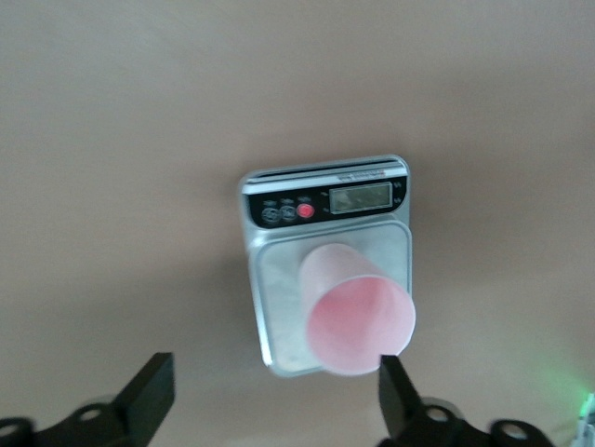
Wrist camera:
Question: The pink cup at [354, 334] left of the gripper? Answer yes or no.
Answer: no

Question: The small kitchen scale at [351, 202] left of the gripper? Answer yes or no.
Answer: no

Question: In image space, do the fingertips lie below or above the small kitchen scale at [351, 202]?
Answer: below

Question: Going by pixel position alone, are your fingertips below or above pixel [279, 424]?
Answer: above

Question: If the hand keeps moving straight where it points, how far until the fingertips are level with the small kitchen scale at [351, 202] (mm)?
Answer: 140 mm

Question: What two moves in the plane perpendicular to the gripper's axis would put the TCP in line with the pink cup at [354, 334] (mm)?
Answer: right: 49 mm, then down: 23 mm

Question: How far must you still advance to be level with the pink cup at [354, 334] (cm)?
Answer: 9.4 cm

